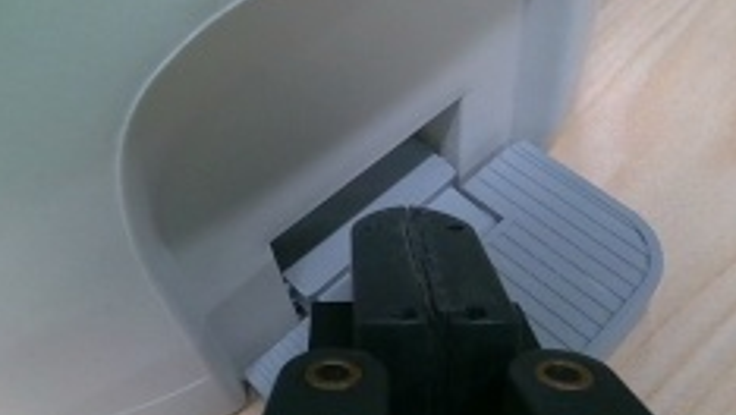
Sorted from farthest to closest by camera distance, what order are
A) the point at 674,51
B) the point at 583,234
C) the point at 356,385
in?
the point at 674,51 > the point at 583,234 > the point at 356,385

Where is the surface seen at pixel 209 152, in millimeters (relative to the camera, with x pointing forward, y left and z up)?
(73, 17, 6)

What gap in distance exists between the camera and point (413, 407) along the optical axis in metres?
0.08

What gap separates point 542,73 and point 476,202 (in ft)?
0.08

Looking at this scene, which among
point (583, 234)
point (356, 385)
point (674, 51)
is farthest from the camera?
point (674, 51)

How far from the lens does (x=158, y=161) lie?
0.07 metres

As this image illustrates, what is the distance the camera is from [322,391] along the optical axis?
6.6 cm

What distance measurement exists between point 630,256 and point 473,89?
0.04m

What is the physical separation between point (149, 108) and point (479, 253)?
49 mm

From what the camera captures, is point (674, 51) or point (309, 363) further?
point (674, 51)

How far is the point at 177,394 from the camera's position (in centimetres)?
8.9

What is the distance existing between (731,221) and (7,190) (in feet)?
0.41

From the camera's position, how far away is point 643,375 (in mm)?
115

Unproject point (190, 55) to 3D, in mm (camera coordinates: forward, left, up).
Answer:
(60, 16, 13)

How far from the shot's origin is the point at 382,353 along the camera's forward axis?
76 mm

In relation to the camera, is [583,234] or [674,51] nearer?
[583,234]

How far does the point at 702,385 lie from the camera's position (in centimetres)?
11.4

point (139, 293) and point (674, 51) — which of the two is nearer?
point (139, 293)

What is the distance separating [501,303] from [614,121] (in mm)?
87

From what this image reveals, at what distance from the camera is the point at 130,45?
0.06m

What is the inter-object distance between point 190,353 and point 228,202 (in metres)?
0.03

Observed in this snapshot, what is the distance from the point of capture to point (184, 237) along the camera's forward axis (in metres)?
0.08

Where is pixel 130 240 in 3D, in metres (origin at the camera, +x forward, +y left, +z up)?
(0.072, 0.025, -0.004)
